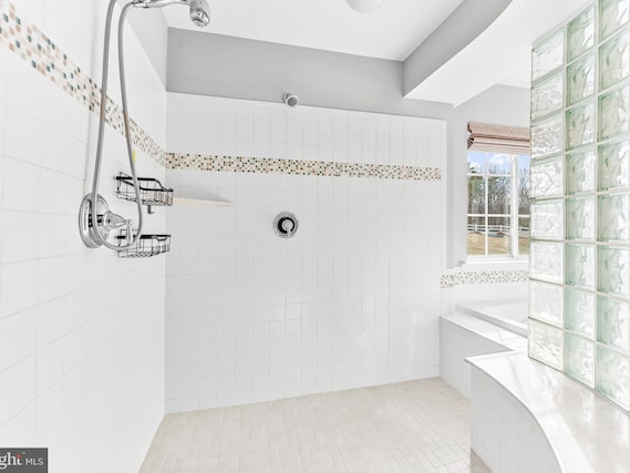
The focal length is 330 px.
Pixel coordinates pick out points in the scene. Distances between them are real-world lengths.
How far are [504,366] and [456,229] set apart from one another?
142 cm

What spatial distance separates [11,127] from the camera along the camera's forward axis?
85 cm

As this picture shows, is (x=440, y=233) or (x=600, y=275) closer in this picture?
(x=600, y=275)

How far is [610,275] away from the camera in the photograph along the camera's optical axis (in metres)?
1.40

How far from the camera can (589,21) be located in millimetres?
1518

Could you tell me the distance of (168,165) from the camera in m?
2.31

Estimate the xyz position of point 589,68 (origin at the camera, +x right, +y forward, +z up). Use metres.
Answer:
(1.28, 1.51, 0.78)

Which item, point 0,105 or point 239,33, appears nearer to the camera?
point 0,105

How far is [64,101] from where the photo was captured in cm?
107

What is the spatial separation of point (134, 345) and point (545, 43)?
8.90ft

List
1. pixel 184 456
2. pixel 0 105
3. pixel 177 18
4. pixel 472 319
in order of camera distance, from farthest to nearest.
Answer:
pixel 472 319 → pixel 177 18 → pixel 184 456 → pixel 0 105

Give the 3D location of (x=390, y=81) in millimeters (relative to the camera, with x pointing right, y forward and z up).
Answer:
(629, 2743, 1286)

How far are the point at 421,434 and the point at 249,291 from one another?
1.46 metres

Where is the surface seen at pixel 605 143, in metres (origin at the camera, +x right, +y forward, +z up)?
(1.28, 1.42, 0.41)

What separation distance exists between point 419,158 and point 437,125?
0.36 m

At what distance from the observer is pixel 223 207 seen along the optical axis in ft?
7.87

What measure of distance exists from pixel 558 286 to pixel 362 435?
1422mm

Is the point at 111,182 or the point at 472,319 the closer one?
the point at 111,182

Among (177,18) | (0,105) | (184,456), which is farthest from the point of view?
(177,18)

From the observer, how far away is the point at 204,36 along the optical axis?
2402 millimetres

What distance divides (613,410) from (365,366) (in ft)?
5.25

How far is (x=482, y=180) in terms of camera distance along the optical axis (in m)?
3.26

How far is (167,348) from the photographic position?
233 cm
